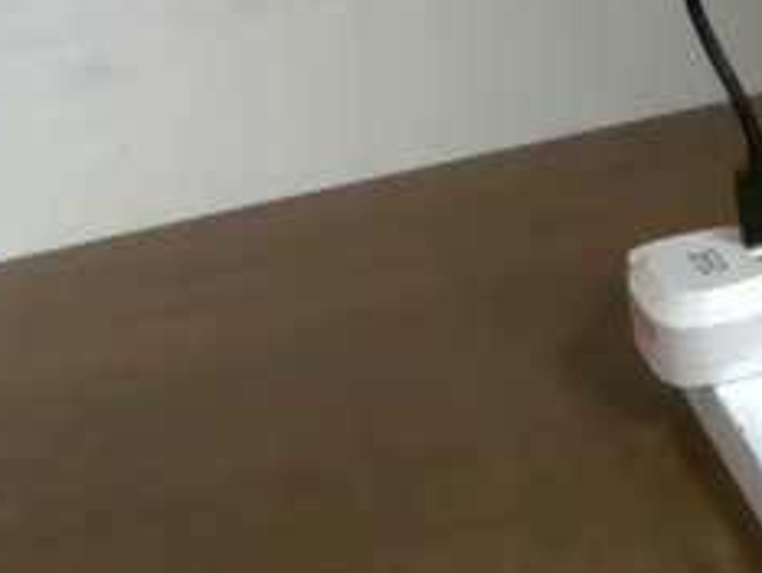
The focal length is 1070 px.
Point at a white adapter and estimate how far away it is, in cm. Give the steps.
Pixel: (737, 309)
Endpoints: (733, 229), (757, 372)
Size in the image = sqrt((757 - 733)^2 + (372 - 229)^2) = 145 px
Physical size: about 5.1 cm
Depth = focal length * physical size / size in the image = 1070 * 5.1 / 145 = 37.6 cm
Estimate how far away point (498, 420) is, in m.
0.405
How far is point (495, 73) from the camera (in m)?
0.605
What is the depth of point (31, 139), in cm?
60.7
